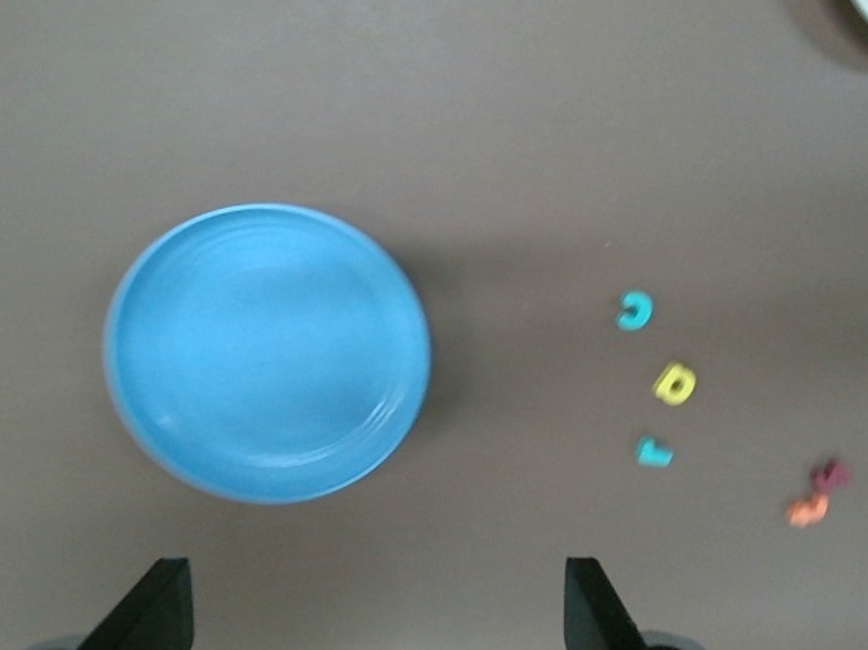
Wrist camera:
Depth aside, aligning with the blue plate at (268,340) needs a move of 8.9 cm to the left and 3.5 cm up.
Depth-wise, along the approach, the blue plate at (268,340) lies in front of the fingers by 25.4 cm.
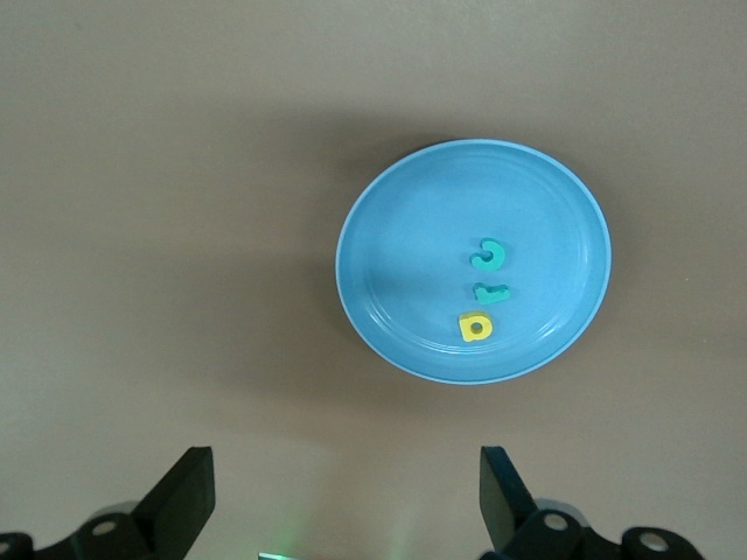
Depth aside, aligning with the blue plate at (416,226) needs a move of 3.9 cm to the right and 9.0 cm up.
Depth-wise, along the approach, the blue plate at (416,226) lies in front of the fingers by 18.3 cm.
